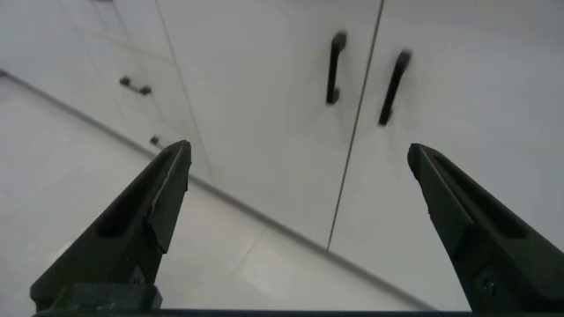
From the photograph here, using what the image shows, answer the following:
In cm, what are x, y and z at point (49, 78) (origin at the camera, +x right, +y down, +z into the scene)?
(-93.4, -31.5, 117.9)

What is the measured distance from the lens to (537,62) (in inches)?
11.91

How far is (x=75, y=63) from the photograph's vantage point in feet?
3.101

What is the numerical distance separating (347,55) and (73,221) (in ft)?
3.544

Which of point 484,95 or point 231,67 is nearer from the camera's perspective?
point 484,95

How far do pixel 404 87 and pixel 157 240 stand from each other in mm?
392

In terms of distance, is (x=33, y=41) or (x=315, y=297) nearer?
(x=315, y=297)

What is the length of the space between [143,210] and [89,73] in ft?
3.476

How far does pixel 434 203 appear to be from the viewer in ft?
0.348

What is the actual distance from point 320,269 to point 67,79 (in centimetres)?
112.5

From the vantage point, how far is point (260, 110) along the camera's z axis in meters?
0.589

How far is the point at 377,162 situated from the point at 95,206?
100.8 centimetres

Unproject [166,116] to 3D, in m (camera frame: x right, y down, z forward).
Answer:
(-0.321, -0.114, 0.832)

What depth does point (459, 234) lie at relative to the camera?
89 millimetres

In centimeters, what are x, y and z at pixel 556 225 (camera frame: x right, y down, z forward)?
(39.8, 10.0, 40.9)

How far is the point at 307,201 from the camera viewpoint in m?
0.714

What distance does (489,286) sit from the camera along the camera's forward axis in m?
0.077

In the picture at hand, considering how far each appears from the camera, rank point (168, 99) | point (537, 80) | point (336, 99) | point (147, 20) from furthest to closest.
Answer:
point (168, 99) → point (147, 20) → point (336, 99) → point (537, 80)

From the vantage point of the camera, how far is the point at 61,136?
1.291m

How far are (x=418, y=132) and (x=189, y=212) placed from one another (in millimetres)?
820

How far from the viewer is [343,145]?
1.730ft

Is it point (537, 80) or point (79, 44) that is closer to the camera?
point (537, 80)

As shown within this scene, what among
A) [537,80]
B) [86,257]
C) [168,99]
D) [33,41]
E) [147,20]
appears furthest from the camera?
[33,41]
